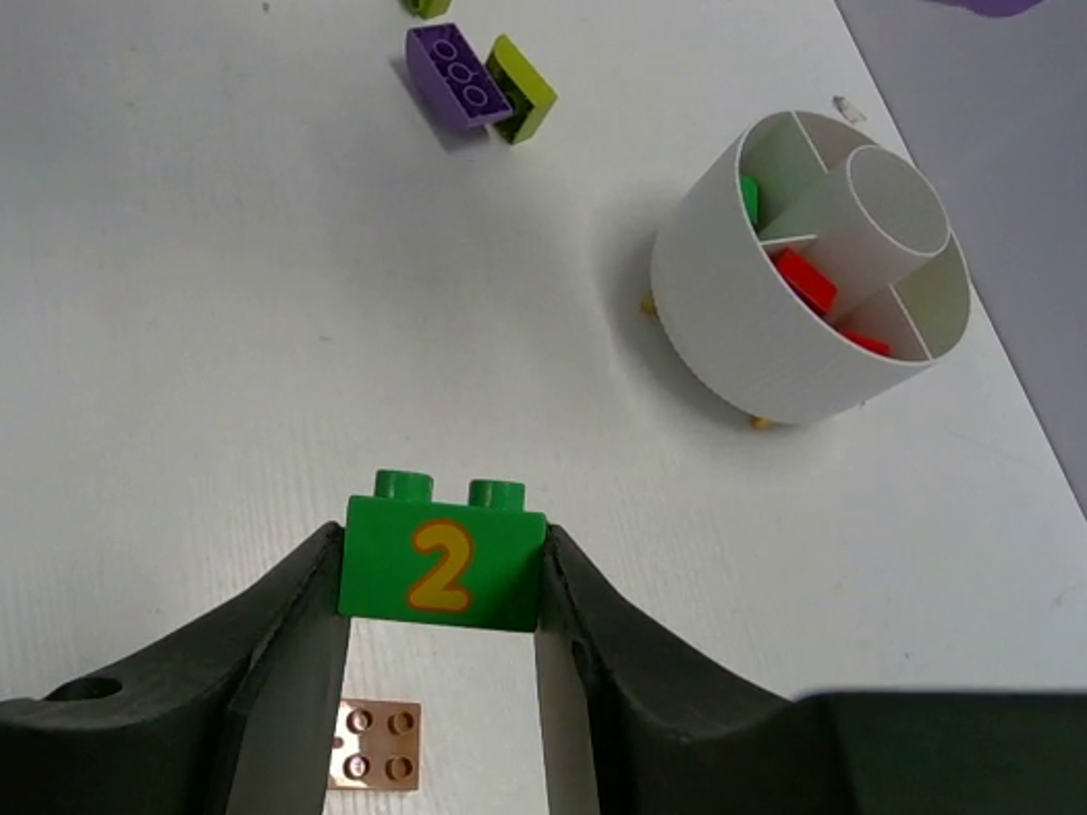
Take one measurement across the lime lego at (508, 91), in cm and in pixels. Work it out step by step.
Actual span ≈ 4.4 cm
Edges: (485, 64), (538, 125)
Span in pixels = √((538 − 485)² + (125 − 64)²) = 81 px
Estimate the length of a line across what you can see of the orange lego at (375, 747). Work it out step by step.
Actual span ≈ 3.1 cm
Edges: (374, 788), (378, 701)
Span in pixels = √((378 − 374)² + (788 − 701)²) = 87 px
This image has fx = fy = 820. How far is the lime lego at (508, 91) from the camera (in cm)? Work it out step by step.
Depth = focal length × actual span / span in pixels = 820 × 4.4 / 81 = 44.5 cm
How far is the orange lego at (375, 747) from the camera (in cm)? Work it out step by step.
Depth = focal length × actual span / span in pixels = 820 × 3.1 / 87 = 29.2 cm
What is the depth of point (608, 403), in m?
0.42
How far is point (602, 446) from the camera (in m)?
0.40
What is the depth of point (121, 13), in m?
0.39
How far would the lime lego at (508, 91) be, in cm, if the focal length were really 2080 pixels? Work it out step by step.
Depth = focal length × actual span / span in pixels = 2080 × 4.4 / 81 = 113.0 cm
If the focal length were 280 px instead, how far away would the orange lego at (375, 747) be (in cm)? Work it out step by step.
Depth = focal length × actual span / span in pixels = 280 × 3.1 / 87 = 10.0 cm
